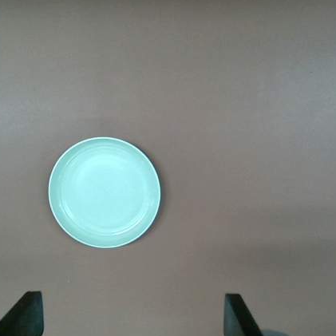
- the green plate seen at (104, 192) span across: 20.1 centimeters.
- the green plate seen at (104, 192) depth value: 56.7 centimeters.
